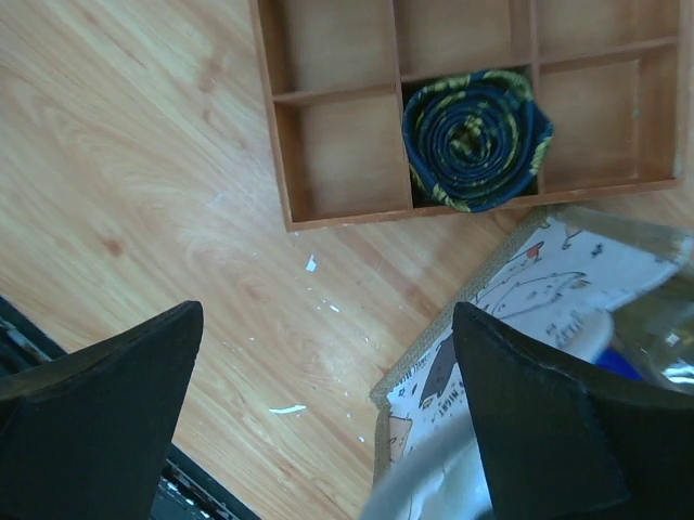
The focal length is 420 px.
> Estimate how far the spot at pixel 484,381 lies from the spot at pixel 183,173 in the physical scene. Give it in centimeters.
30 centimeters
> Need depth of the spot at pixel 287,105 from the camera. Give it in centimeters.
30 centimeters
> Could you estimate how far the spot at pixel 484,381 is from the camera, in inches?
5 inches
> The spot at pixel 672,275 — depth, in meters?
0.19 meters
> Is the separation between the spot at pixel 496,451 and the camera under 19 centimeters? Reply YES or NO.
YES
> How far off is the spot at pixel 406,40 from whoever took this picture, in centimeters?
30 centimeters
